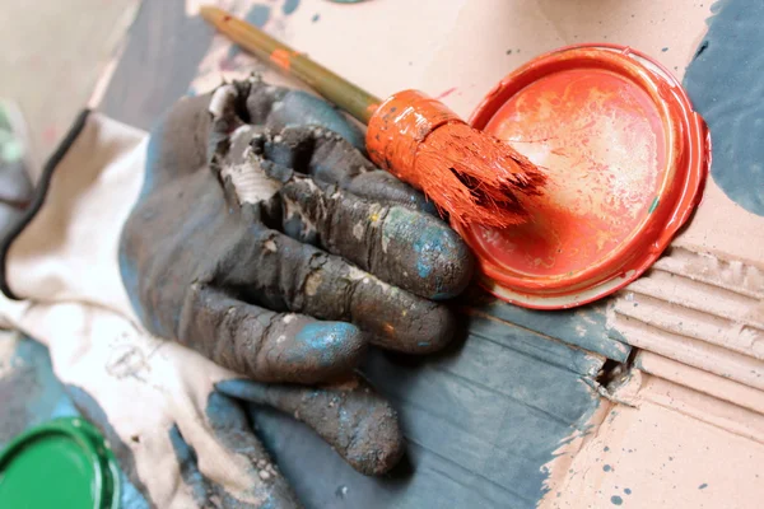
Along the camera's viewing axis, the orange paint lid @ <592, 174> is 26.7 cm out.
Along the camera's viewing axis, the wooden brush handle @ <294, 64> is 35.4 cm out.
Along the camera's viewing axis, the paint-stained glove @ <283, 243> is 29.0 cm out.
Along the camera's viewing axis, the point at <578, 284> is 26.0 cm out.
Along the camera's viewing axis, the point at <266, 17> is 40.2 cm out.
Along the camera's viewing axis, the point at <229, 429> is 31.4 cm out.
